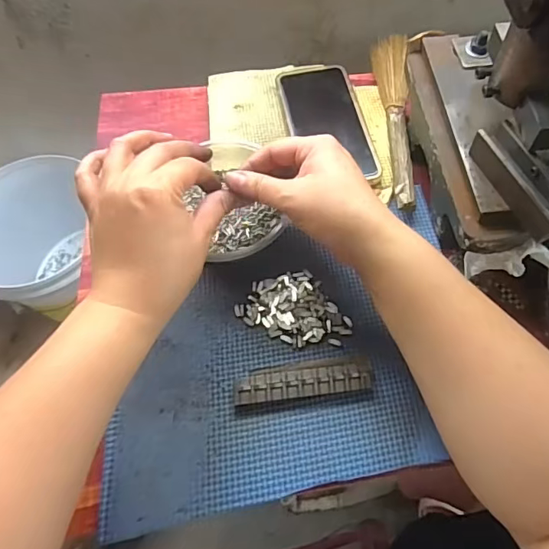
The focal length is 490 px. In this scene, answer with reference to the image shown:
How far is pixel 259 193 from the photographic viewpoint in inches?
13.52

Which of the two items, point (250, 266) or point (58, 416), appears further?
point (250, 266)

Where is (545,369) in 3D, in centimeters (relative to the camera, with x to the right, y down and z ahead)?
(16.8, 5.8, 29.5)

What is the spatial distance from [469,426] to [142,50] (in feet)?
2.10

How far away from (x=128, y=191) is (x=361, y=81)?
1.073 feet

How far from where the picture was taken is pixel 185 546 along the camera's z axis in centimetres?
107.5

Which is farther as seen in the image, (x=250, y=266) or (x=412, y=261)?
(x=250, y=266)

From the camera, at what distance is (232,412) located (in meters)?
0.38

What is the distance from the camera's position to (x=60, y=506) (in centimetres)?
30.0

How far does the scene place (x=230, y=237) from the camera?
41.5cm

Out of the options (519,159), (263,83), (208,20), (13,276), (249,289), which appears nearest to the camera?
(519,159)

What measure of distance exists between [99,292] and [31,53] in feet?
1.98

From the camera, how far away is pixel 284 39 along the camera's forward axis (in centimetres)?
65.5

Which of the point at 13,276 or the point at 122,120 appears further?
the point at 13,276

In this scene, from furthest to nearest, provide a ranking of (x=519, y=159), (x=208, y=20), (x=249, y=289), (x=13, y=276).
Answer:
(x=13, y=276) > (x=208, y=20) > (x=249, y=289) > (x=519, y=159)

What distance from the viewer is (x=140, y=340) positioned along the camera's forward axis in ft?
1.04

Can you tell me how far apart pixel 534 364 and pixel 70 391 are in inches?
10.47

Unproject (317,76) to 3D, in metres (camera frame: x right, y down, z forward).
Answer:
(0.046, -0.209, 0.492)

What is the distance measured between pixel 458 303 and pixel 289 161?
0.507ft

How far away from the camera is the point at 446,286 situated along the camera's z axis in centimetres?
30.7

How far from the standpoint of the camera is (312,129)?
1.505 feet

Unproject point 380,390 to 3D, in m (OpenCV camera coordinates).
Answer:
(0.082, 0.085, 0.379)
